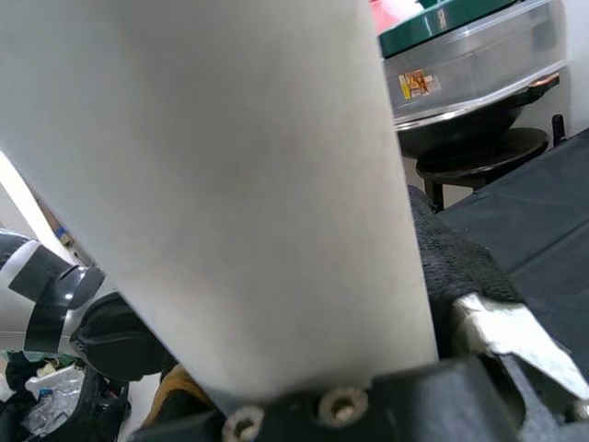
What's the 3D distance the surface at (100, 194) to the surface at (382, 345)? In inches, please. 2.0 inches
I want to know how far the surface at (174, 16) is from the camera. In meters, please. 0.040 meters
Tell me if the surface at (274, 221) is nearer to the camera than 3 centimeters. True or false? false
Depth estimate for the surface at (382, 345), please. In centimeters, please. 6.6 centimeters
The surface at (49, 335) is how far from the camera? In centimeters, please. 25.2 centimeters
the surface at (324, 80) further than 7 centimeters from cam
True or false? false
